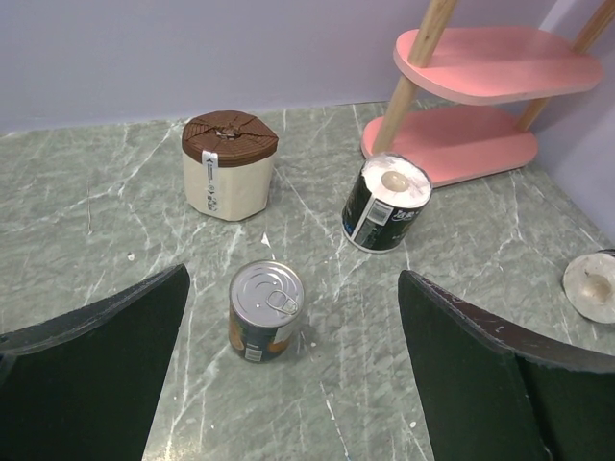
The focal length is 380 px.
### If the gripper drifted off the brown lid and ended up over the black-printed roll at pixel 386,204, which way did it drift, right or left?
right

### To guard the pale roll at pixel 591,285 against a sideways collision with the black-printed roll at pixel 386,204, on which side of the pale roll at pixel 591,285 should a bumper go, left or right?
left

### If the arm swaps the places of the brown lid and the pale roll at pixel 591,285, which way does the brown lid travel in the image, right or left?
right

